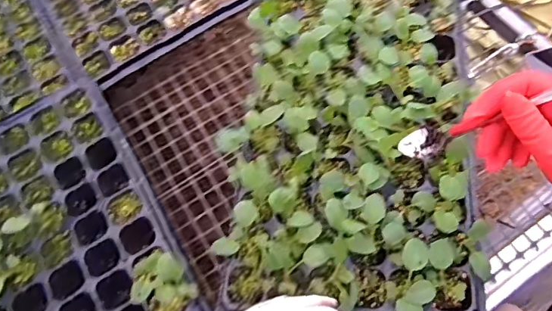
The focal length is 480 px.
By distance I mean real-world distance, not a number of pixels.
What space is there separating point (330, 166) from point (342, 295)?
0.15 m

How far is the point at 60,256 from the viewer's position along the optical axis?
0.60 m

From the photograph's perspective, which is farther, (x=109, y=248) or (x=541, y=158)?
(x=109, y=248)

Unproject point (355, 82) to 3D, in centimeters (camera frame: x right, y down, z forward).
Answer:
(9.4, -8.3, 53.5)

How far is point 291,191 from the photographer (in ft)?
1.69

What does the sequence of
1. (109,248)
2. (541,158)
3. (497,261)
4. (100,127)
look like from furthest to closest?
(100,127), (109,248), (497,261), (541,158)

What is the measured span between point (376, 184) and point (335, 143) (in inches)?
2.99

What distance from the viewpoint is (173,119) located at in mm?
681

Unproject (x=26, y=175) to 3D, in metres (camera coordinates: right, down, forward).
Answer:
(-0.299, 0.023, 0.652)

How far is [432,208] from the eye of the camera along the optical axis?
0.49 m

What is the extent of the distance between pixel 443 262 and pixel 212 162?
0.33 metres

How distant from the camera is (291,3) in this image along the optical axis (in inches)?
26.11

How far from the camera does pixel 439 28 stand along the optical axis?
593 mm

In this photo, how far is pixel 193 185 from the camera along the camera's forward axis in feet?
2.08

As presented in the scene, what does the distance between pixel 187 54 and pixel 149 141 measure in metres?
0.53

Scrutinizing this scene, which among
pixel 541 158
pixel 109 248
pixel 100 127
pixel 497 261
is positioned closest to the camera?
pixel 541 158

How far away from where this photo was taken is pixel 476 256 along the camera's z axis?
1.458ft

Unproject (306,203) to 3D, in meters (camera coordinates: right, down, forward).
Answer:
(0.038, 0.053, 0.544)

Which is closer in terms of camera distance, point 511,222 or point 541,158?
point 541,158

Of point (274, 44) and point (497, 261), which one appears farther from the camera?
point (274, 44)

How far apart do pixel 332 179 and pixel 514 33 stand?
0.36 metres

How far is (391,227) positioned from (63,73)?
492mm

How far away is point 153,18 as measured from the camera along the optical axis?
2.334ft
